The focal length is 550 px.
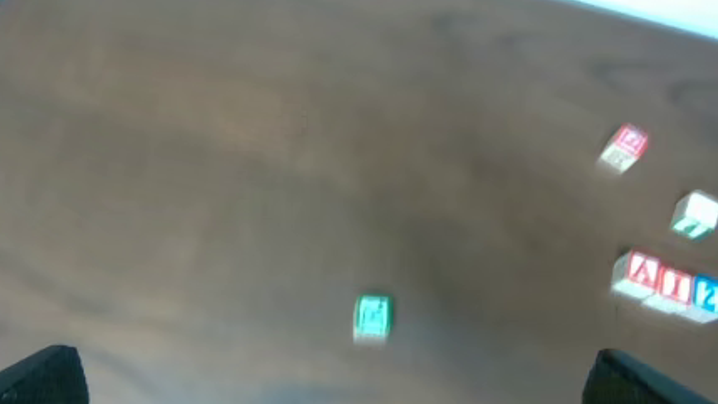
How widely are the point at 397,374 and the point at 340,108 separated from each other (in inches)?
11.22

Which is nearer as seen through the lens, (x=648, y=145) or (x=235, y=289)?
(x=235, y=289)

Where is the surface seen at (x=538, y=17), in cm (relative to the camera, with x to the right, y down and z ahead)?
(22.1, -22.9, 67.8)

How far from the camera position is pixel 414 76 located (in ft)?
2.054

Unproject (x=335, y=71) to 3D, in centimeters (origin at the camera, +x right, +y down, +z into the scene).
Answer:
(-2.8, -15.0, 62.1)

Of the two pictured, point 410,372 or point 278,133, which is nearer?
point 410,372

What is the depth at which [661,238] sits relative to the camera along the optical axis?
22.24 inches

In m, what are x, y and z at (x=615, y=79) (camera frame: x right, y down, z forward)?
(0.299, -0.143, 0.646)

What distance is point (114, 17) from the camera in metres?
0.631

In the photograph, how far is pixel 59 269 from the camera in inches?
19.81

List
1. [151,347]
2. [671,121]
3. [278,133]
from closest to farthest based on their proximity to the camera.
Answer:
[151,347], [278,133], [671,121]

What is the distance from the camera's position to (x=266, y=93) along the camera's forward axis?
603 mm

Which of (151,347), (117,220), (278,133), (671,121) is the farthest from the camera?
(671,121)

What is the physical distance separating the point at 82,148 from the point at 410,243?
0.356 m

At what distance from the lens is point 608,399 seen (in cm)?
9.1

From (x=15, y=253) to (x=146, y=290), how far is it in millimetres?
135

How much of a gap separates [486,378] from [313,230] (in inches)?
8.19

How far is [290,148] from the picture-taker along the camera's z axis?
1.887 ft

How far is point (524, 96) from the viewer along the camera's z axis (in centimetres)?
62.6

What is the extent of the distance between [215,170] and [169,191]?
0.166 feet

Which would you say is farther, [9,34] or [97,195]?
[9,34]

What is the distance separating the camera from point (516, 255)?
545 millimetres

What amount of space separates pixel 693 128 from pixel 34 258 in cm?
71.1
